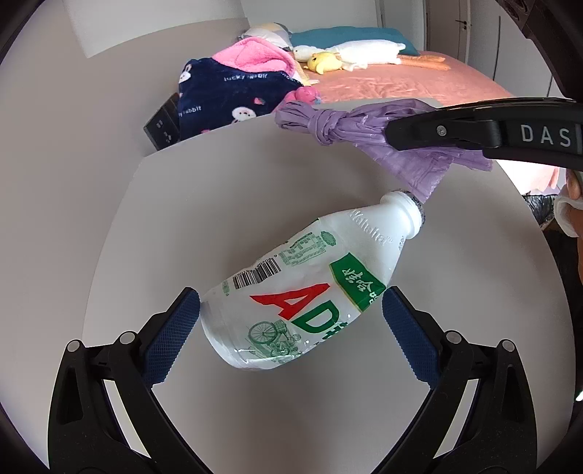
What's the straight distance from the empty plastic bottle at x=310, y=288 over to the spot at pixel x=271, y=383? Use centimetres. Straight line: 6.8 cm.
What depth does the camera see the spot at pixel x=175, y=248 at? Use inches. About 7.4 in from the camera.
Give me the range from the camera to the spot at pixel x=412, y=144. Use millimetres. Somewhere near 106 mm.
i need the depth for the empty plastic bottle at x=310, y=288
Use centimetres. Close to 11.0 cm.
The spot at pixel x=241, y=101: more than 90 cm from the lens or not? No.
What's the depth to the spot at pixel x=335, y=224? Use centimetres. Somewhere near 13.2 cm.
